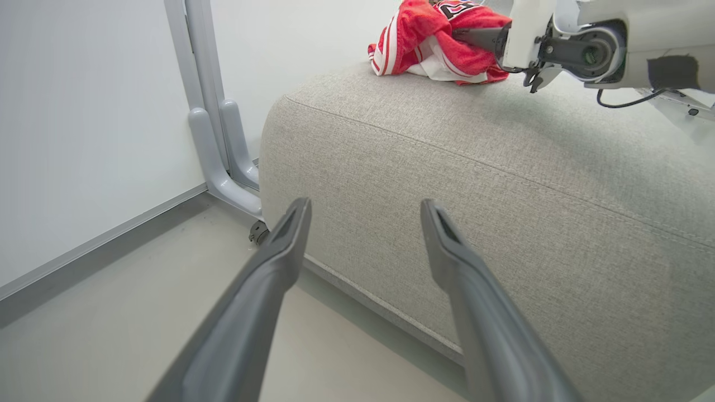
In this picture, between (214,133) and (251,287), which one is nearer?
(251,287)

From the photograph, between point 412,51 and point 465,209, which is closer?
point 465,209

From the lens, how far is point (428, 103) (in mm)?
296

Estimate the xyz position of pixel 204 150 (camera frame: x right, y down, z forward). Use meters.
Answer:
(-0.303, -0.082, 0.536)

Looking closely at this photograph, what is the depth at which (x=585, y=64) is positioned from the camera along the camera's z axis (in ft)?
0.694

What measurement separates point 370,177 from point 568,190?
0.171m

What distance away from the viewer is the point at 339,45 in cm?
79.8

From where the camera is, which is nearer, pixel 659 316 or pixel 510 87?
pixel 659 316

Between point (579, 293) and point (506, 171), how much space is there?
4.45 inches

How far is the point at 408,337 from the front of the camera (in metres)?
0.429

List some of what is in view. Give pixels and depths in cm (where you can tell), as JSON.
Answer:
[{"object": "small wheel", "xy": [257, 231], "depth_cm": 53.0}, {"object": "plain white wall", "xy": [84, 111], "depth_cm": 36.2}, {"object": "grey skirting board", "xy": [95, 253]}, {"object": "seat", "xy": [447, 167], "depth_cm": 25.1}]

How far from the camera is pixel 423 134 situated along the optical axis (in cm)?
26.9

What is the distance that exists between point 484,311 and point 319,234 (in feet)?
0.989

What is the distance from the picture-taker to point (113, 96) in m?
0.386

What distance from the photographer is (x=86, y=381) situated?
1.088ft

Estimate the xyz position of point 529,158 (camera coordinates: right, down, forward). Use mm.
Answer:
(150, -29, 237)

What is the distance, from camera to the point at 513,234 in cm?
22.8

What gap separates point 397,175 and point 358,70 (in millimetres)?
185
